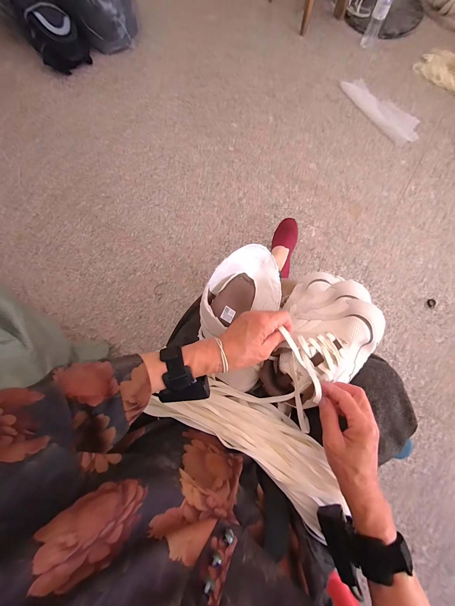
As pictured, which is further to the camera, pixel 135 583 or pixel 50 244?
pixel 50 244

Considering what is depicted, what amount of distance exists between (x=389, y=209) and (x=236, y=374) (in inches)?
38.23

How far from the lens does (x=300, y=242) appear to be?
38.21 inches

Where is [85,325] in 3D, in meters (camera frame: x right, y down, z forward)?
(-0.495, 0.079, 0.892)

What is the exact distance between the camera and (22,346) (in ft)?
1.454

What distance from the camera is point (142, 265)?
0.941 meters

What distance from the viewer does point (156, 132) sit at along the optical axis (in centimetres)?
108.3

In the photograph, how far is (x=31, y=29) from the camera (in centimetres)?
101.6

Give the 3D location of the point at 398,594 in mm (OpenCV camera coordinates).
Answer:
(168, 286, 251)

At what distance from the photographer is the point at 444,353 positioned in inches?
33.85

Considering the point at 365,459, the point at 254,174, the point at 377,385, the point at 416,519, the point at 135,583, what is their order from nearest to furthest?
the point at 135,583 → the point at 365,459 → the point at 377,385 → the point at 416,519 → the point at 254,174

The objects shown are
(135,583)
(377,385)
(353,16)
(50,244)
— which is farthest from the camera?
(353,16)

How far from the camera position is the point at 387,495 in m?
0.764

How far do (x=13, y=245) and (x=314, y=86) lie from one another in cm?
142.8

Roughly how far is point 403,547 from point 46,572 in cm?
32.9

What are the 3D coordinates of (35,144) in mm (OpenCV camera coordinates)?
(-766, -635, 1024)

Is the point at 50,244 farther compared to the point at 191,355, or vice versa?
the point at 50,244

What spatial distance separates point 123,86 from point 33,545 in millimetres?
1502

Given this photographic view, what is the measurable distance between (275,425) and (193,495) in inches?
7.79

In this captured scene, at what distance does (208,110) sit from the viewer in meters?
1.119

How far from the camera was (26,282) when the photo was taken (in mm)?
904

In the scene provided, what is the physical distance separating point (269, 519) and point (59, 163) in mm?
1282

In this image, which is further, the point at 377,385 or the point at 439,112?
the point at 439,112
